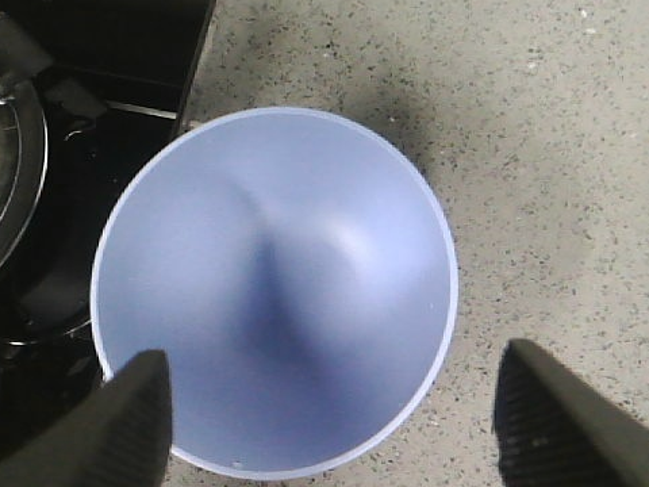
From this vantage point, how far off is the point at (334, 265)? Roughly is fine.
about 328 millimeters

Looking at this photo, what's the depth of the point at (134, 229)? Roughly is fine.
about 286 millimeters

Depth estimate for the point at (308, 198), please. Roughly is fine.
about 322 millimeters

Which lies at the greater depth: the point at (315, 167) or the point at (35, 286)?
the point at (35, 286)

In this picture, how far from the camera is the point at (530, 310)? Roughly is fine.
about 321 millimeters

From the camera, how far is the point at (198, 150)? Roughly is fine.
about 287 millimeters

